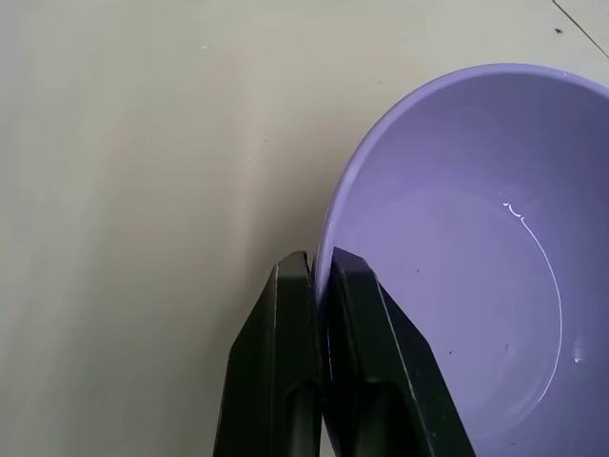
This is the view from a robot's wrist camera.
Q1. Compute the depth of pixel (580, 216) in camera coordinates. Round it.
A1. It's 0.14 m away.

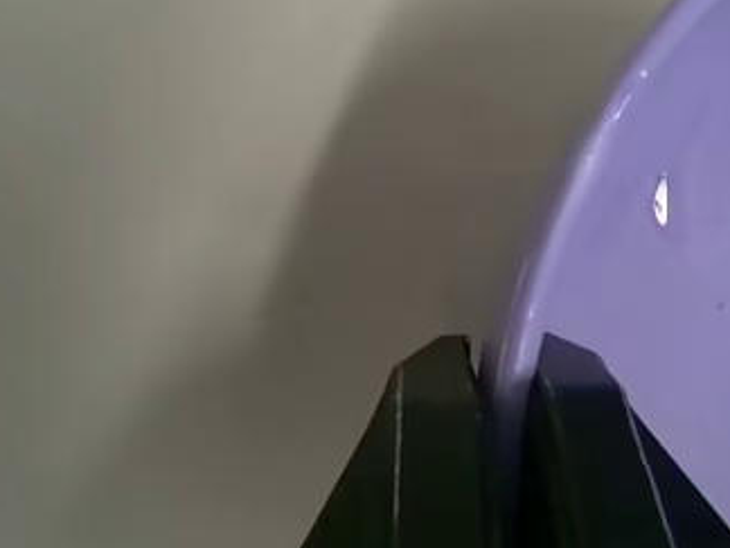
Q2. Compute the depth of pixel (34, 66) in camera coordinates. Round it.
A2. It's 0.12 m away.

